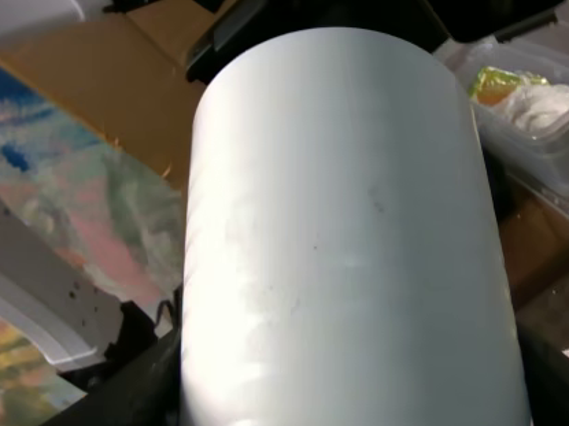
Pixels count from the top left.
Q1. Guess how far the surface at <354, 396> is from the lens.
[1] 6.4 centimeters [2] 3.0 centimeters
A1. [1]

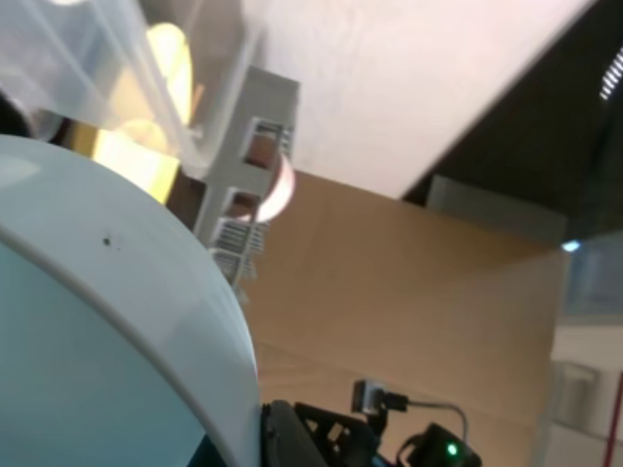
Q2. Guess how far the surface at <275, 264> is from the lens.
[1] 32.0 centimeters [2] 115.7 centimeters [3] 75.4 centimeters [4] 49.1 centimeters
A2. [2]

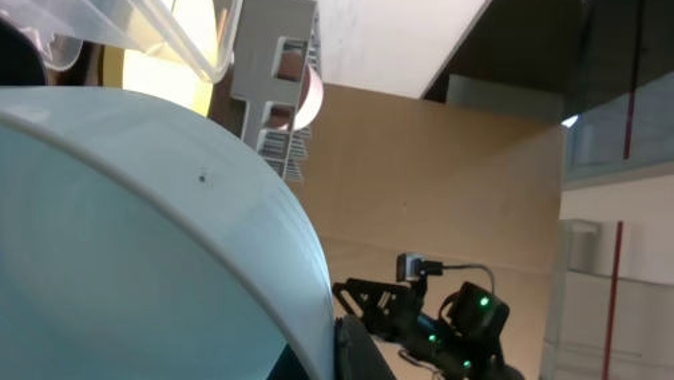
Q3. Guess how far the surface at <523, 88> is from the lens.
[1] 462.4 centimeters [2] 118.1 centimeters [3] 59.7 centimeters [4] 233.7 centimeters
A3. [2]

